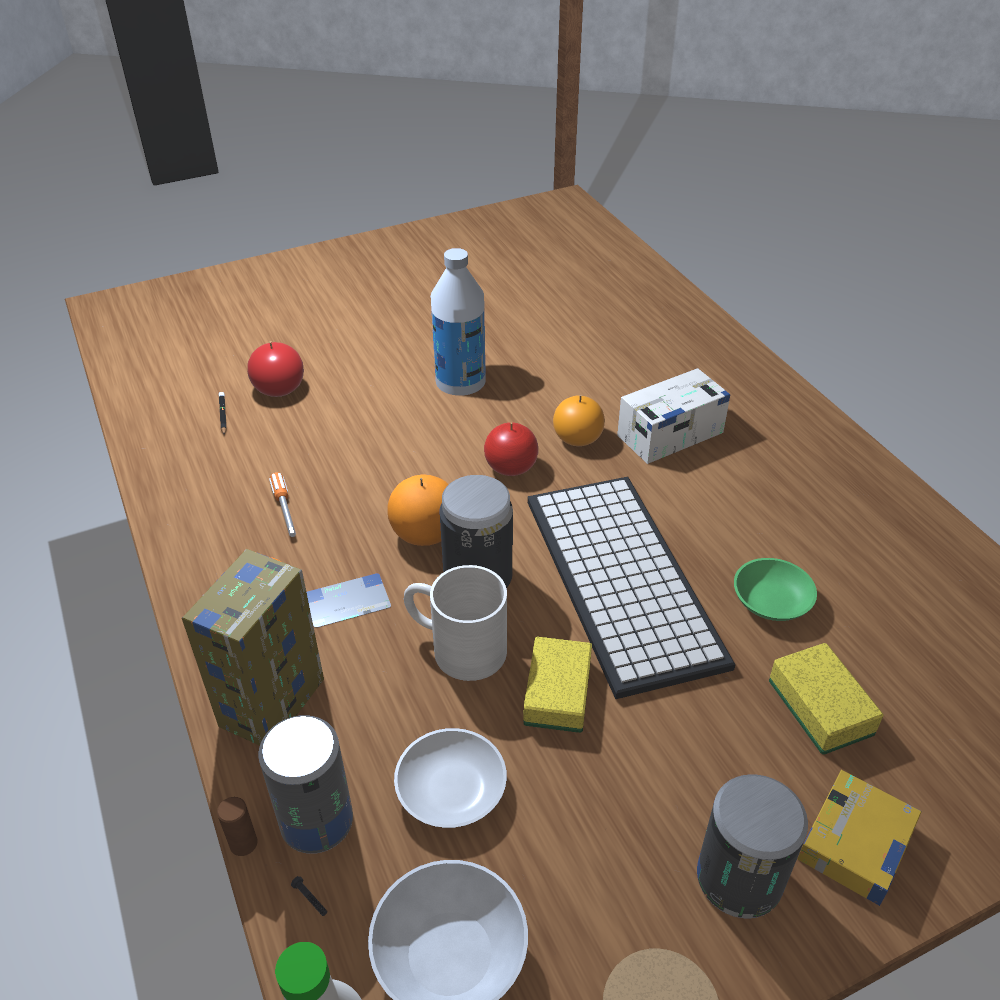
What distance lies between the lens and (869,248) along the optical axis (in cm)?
310.9

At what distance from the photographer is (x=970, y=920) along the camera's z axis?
846 millimetres

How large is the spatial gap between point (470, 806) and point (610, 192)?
283.4 centimetres

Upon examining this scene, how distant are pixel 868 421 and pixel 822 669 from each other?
1645mm

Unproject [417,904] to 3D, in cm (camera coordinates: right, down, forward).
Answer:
(-6.9, 33.9, 84.2)

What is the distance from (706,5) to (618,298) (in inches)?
108.09

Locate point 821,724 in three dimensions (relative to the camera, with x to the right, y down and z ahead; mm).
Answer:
(303, 212, 946)

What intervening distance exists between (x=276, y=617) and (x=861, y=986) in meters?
0.582

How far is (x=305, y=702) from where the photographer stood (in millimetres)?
1004

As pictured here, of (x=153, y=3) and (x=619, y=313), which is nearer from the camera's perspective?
(x=619, y=313)

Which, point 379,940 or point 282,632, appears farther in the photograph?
point 282,632

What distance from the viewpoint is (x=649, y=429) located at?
1.237m

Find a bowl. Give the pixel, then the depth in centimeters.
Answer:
[775,589], 111.0 centimeters

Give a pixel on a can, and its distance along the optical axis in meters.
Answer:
[751,845], 0.775 meters

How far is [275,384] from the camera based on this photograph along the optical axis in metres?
1.337

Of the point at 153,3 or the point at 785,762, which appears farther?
the point at 153,3

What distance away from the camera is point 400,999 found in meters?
0.770

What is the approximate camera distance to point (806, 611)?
1.062 metres

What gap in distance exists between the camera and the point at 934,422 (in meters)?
2.479
